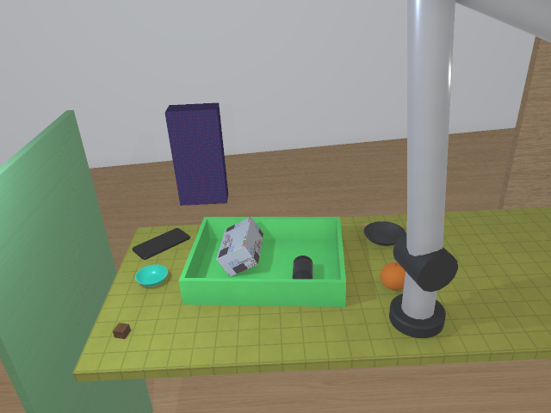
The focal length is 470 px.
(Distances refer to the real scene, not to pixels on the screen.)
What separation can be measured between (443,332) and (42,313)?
3.015ft

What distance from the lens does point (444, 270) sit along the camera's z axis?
951mm

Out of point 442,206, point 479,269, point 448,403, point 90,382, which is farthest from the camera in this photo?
point 448,403

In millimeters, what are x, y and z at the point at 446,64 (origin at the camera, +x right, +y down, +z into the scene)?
(275, -228, 749)

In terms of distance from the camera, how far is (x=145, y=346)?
1.042m

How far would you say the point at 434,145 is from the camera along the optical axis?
2.679ft

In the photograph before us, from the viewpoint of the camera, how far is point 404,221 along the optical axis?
1.451 meters

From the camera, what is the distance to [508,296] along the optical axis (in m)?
1.132

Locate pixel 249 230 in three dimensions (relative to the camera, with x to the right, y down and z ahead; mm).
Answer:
(-71, 64, 1261)

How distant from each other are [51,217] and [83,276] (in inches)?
9.67

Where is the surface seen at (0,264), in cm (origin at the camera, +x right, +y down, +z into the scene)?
(-54.9, 11.6, 92.9)

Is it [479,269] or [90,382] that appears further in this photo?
[90,382]

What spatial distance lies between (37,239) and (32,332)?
0.208 meters

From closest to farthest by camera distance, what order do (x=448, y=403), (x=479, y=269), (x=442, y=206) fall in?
(x=442, y=206) < (x=479, y=269) < (x=448, y=403)

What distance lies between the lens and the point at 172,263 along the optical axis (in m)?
1.311

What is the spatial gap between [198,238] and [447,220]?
2.506ft

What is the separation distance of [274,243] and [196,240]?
0.770 ft

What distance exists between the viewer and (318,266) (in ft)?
4.152

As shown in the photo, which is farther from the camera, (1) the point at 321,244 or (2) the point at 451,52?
(1) the point at 321,244

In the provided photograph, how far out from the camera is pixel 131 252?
136.9 centimetres

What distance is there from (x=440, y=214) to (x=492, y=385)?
4.726 ft

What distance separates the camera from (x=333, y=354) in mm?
999
